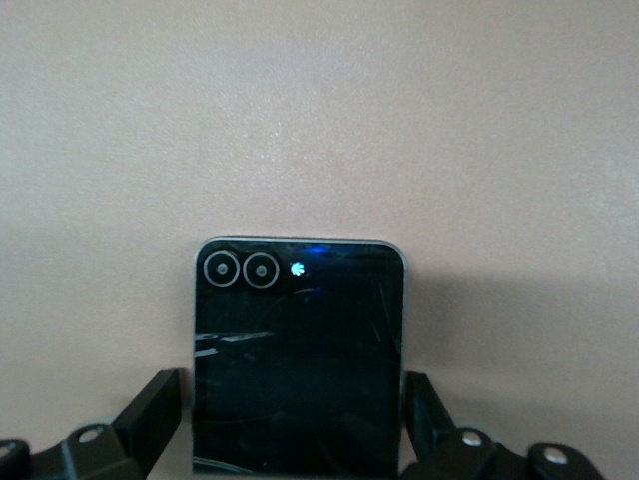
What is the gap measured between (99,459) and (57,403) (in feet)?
0.242

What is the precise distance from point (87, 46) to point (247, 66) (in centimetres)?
6.3

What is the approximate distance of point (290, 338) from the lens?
133 mm

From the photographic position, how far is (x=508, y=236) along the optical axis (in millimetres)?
144

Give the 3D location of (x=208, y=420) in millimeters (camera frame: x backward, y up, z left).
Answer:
(-135, -63, 40)

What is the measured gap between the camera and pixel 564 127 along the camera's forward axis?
14.2cm

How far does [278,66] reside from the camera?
0.476 ft

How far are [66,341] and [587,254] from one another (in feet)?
0.666

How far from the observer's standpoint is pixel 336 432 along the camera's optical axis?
134 millimetres

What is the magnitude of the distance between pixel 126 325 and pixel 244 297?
5.3 centimetres

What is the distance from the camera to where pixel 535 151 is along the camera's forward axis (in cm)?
14.3

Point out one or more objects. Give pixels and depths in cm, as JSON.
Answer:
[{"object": "black flip phone", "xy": [299, 356], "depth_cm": 13.3}]

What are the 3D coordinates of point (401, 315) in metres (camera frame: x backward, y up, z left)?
(-0.134, -0.026, -0.028)

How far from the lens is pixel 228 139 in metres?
0.146

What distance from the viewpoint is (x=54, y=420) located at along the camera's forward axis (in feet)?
0.498
